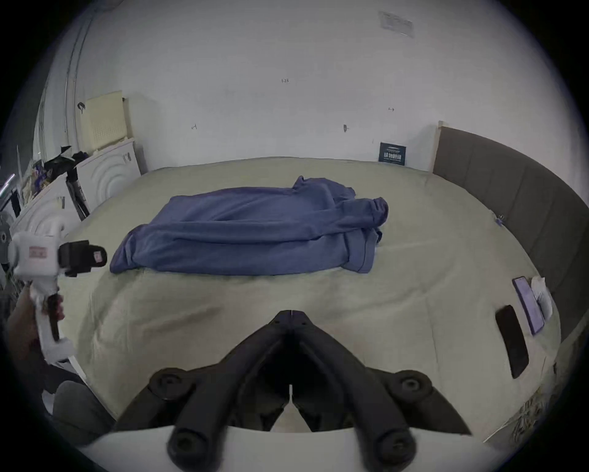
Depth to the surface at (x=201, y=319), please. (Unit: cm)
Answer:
19.8 cm
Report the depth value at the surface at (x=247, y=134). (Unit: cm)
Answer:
91.5 cm
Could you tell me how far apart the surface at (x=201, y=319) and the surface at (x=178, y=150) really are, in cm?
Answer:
131.7 cm
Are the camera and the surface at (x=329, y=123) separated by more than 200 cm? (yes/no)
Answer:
No
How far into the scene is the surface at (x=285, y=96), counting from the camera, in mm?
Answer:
764 mm
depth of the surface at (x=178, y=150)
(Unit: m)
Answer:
1.000 m
